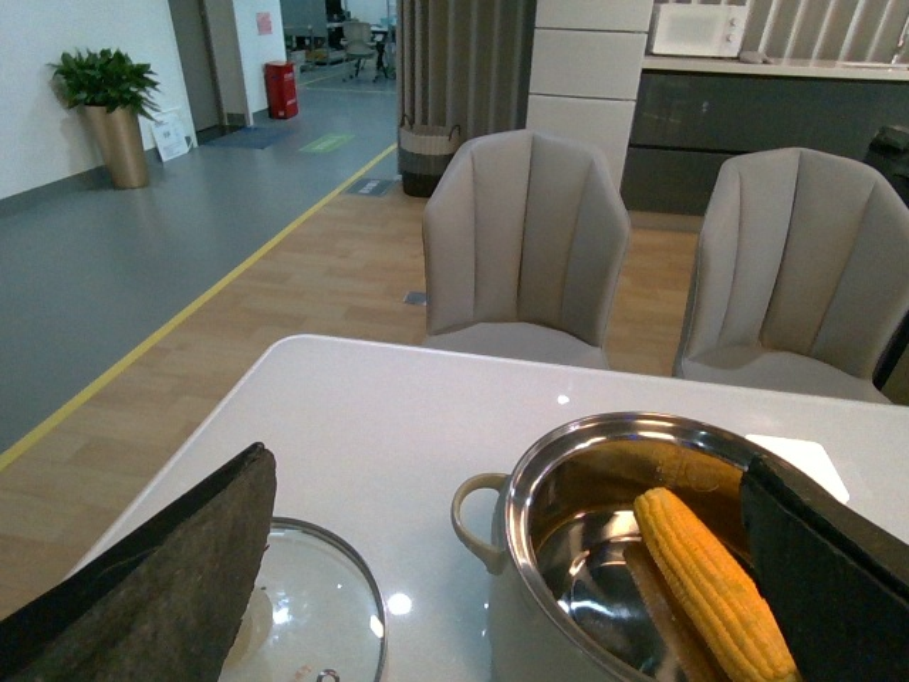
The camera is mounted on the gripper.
How far should you strafe to line up with the pot at (585,469)?
a) right 10 centimetres b) left 10 centimetres
Answer: a
With 20 centimetres more along my pointing direction, would I still be short of the corn at (717,596)?
a) No b) Yes
Answer: a
Say whether the corn at (717,596) is left of the gripper.
a) No b) Yes
Answer: a
How far ahead of the fingertips is the pot at (585,469), measured along the gripper's pointing direction?
a) 26 centimetres b) 55 centimetres
Answer: a
